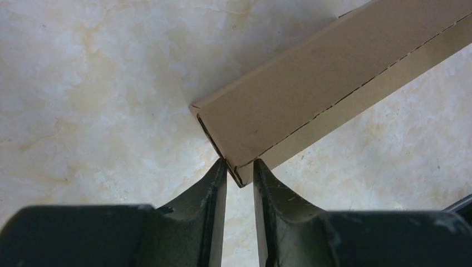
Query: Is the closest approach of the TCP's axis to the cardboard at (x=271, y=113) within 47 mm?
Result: Yes.
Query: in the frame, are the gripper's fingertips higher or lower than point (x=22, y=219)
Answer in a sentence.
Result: The gripper's fingertips are higher in the frame.
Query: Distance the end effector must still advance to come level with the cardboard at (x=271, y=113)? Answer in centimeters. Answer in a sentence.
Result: To be level with the cardboard at (x=271, y=113), the gripper must still advance 4.4 cm.
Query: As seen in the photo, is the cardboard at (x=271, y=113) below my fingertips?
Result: No.
